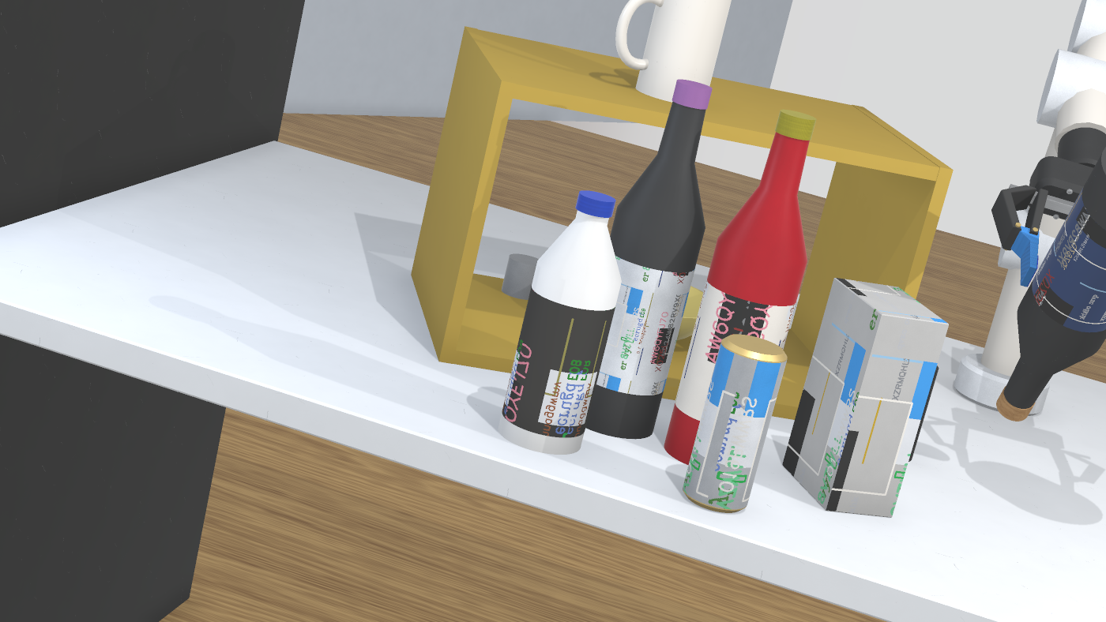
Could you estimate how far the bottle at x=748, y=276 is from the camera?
1.62 m
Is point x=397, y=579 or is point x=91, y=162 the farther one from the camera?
point x=397, y=579
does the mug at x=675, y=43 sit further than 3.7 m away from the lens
nope
